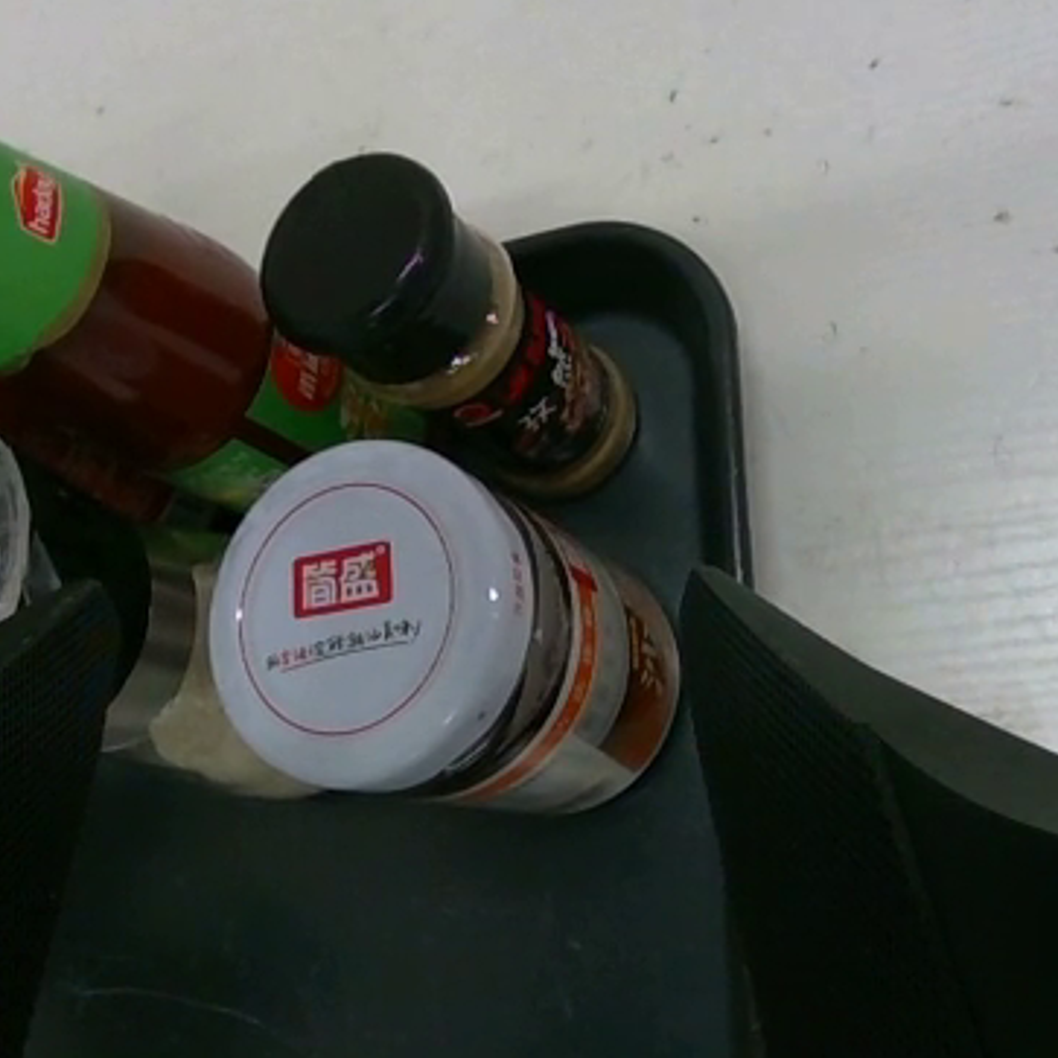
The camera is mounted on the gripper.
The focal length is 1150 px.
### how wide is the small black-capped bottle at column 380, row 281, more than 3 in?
No.

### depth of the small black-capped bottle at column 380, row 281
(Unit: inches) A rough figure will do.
8 in.

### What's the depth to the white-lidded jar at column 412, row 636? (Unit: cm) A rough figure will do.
19 cm.

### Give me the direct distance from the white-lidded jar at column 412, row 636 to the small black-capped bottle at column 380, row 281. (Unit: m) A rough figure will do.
0.06 m.

